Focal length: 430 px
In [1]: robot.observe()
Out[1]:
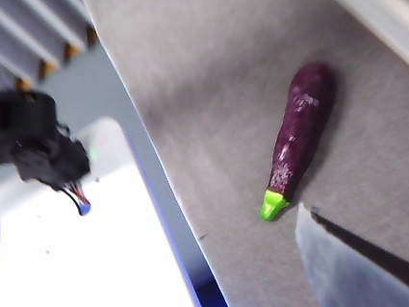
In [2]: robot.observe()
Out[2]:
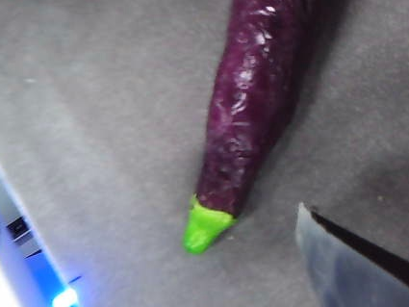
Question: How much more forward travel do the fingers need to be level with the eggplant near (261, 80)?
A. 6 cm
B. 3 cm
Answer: A. 6 cm

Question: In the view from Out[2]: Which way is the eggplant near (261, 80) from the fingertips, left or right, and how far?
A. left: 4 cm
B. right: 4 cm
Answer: B. right: 4 cm

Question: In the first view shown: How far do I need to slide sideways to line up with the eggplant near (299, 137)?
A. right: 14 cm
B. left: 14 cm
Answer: A. right: 14 cm

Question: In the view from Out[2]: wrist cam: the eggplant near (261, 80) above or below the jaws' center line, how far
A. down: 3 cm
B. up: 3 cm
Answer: B. up: 3 cm

